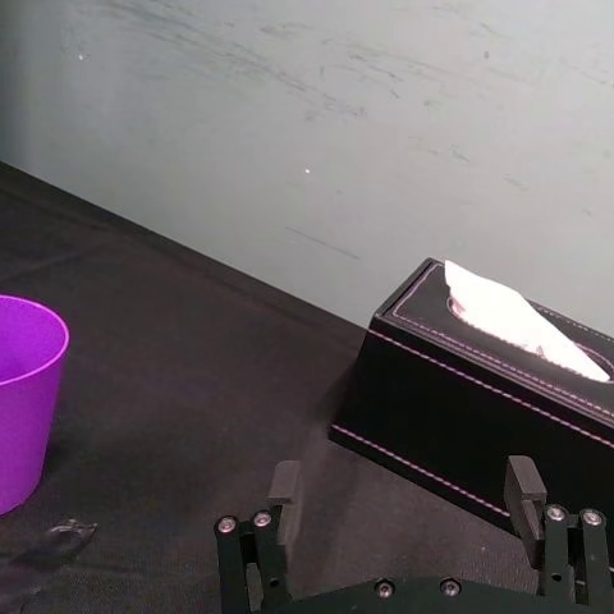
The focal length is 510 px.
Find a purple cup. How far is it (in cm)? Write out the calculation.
Pixel: (13, 339)
Edge pixels: (13, 297), (13, 507)
Span in the image = 507 - 297 = 210 px
Actual span ≈ 9.1 cm
Depth = focal length · actual span / span in the image = 510 · 9.1 / 210 = 22.1 cm
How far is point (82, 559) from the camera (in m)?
0.21
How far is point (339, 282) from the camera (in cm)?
73.2
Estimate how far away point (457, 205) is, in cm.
63.8
